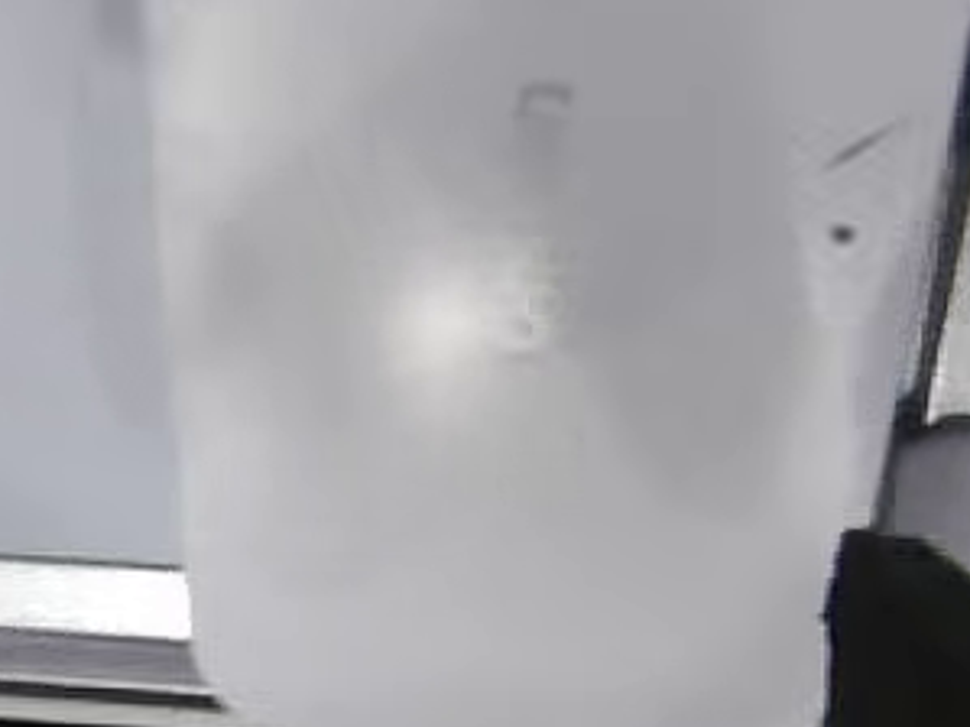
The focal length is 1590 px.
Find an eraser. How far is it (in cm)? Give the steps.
Pixel: (507, 248)
Opposite edges: (154, 193), (932, 193)
Span in pixels = 932 - 154 = 778 px
Real span ≈ 6.0 cm
Depth = focal length * real span / span in pixels = 1590 * 6.0 / 778 = 12.3 cm
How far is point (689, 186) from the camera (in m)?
0.120
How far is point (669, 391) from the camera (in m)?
0.130
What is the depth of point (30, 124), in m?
0.164
